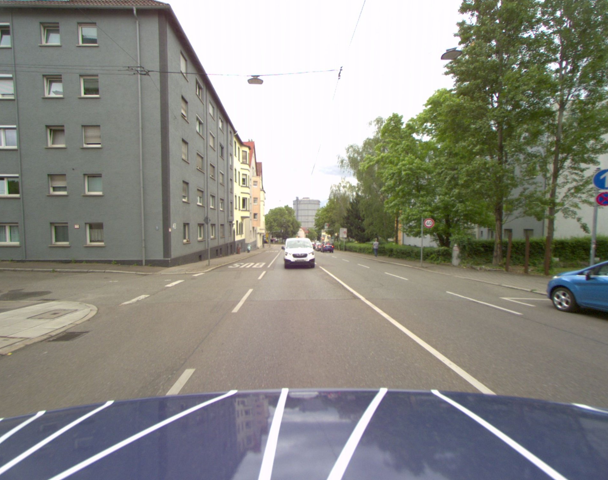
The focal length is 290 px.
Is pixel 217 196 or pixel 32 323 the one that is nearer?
pixel 32 323

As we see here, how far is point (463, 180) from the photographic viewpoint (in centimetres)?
1712

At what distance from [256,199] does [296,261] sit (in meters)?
38.4

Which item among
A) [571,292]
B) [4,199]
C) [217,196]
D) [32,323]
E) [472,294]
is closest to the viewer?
[32,323]

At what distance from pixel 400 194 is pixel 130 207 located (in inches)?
776

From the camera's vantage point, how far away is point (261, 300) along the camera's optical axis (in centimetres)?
829

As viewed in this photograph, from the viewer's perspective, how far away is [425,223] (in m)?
19.3

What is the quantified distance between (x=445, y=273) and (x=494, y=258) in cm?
437

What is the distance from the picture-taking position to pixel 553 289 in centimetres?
752

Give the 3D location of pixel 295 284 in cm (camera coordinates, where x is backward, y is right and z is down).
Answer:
(-1137, -40, 174)

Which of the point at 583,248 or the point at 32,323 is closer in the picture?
the point at 32,323

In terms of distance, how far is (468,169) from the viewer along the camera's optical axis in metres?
16.3

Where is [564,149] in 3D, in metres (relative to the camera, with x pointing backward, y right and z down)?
(-15.29, 12.70, -4.43)

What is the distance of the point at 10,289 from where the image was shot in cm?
972

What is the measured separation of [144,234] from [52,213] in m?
5.19

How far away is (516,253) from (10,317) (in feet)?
78.4

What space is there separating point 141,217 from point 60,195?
4720 mm

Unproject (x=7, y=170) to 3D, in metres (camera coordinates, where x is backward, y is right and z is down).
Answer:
(-14.80, -16.15, -3.74)

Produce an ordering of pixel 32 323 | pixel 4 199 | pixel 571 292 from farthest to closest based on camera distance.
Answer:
pixel 4 199 → pixel 571 292 → pixel 32 323

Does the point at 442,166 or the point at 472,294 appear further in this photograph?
the point at 442,166

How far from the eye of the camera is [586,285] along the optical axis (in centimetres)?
676

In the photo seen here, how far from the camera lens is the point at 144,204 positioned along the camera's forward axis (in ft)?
50.2

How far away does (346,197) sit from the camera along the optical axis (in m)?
61.9
